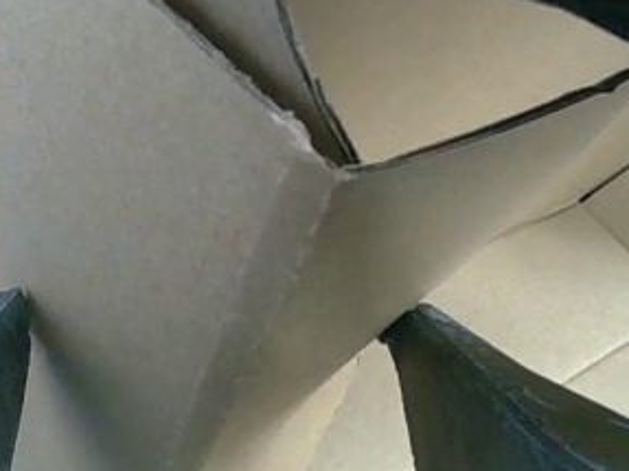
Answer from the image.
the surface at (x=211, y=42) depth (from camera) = 3.3in.
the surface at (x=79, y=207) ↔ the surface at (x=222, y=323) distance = 1.3in.
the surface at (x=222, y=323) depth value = 3.9in.
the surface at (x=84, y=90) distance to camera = 4.1in.
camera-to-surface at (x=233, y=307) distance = 3.8in.
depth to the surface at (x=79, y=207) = 4.6in.
